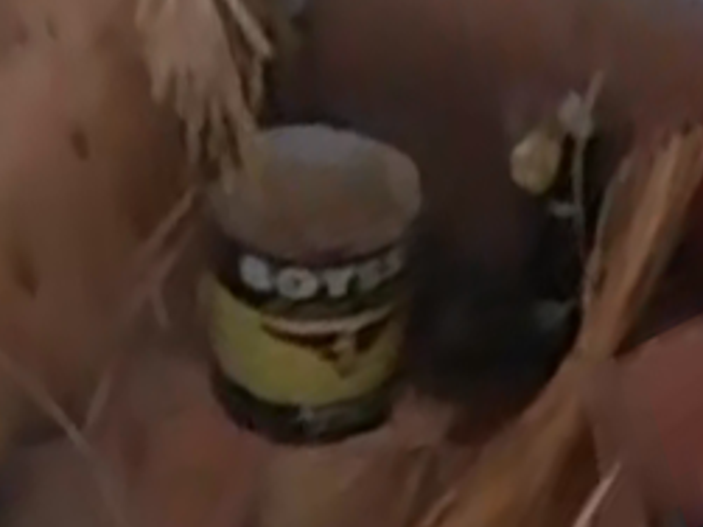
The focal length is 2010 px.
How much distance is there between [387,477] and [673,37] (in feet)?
1.259

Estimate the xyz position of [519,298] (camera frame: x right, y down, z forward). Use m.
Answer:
(0.121, 0.025, 1.443)

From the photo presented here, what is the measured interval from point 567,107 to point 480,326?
0.551 ft

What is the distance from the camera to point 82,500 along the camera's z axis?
1368mm

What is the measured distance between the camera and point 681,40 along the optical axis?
146.9 centimetres

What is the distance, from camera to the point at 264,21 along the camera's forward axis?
1487mm

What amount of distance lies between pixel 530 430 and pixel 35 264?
14.38 inches

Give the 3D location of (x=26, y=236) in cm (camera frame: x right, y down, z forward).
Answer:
(-22.2, -1.8, 136.8)

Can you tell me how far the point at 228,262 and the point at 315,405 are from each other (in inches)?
4.84

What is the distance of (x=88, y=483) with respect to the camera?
4.505 feet

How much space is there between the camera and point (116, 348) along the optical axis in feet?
4.786

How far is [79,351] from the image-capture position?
4.739 feet

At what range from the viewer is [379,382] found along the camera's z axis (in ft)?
4.724

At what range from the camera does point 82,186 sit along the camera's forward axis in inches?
54.61

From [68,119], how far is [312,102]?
176mm

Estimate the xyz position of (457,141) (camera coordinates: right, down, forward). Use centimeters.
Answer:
(7.6, -8.7, 143.0)

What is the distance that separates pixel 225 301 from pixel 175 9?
21.8cm

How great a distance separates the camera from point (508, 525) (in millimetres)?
1398
